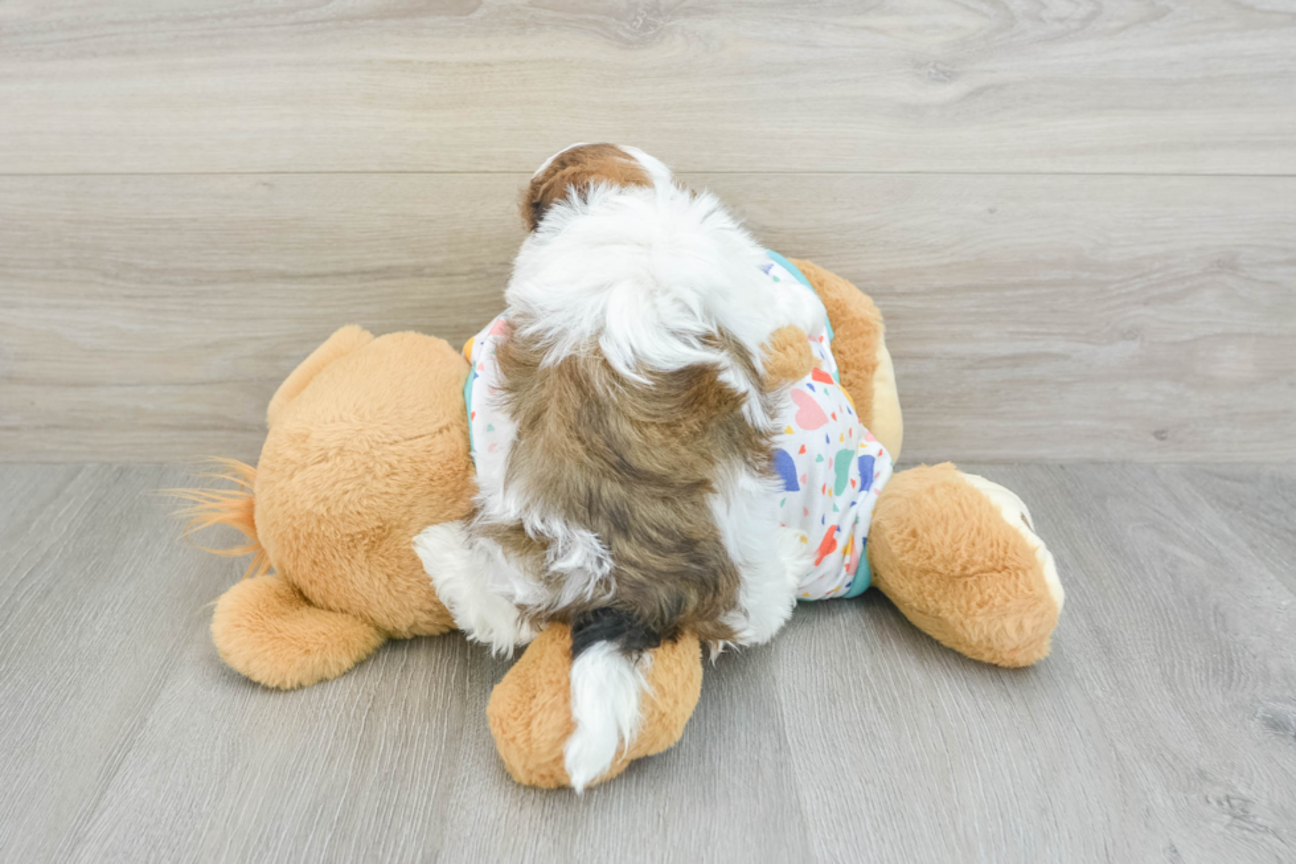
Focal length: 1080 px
Next: overall length of the stuffed teddy bear. Measure in centimeters. Reply in plain English. Answer: 39.0 centimetres or so.
From the camera, how far is the stuffed teddy bear? Measure in centimeters. Reply in plain English. Answer: The stuffed teddy bear sits about 48.3 centimetres away.
